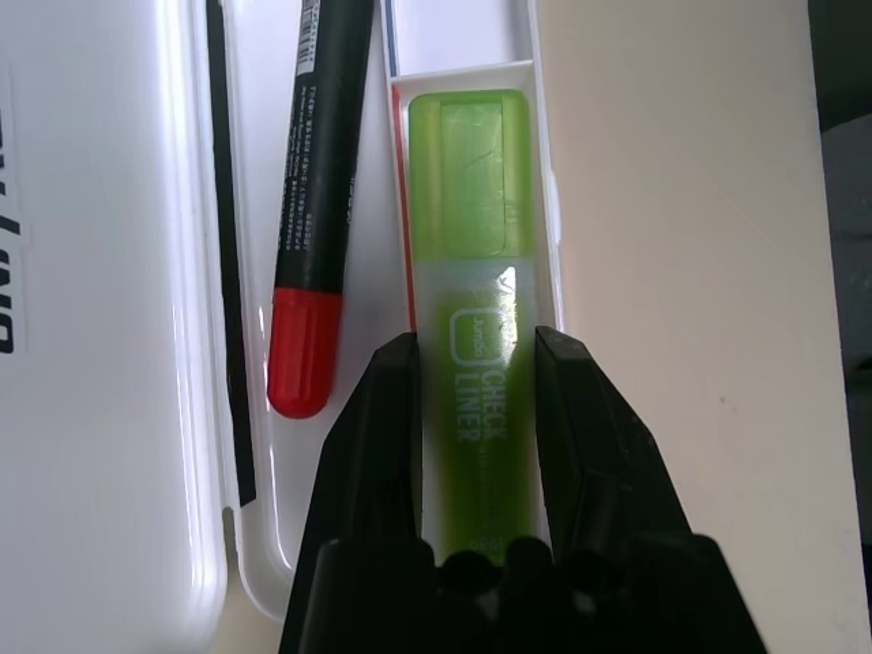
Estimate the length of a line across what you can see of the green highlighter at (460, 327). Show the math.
True size ≈ 2.3 cm
Edge pixels: (418, 329), (533, 326)
Size in the image = √((533 − 418)² + (329 − 326)²) = 115 px
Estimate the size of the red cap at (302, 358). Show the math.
True size ≈ 3.2 cm
Edge pixels: (298, 417), (308, 290)
Size in the image = √((308 − 298)² + (417 − 290)²) = 127 px
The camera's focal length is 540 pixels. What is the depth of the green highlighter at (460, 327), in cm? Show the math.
Depth = focal length × true size ÷ size in the image = 540 × 2.3 ÷ 115 = 10.8 cm
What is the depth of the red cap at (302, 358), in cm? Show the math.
Depth = focal length × true size ÷ size in the image = 540 × 3.2 ÷ 127 = 13.6 cm
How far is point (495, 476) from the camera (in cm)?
10.5
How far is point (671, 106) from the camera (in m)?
0.143
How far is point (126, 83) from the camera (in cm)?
12.4
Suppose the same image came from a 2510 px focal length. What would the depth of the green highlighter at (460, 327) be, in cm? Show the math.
Depth = focal length × true size ÷ size in the image = 2510 × 2.3 ÷ 115 = 50.2 cm
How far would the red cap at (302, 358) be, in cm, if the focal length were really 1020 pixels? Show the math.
Depth = focal length × true size ÷ size in the image = 1020 × 3.2 ÷ 127 = 25.7 cm
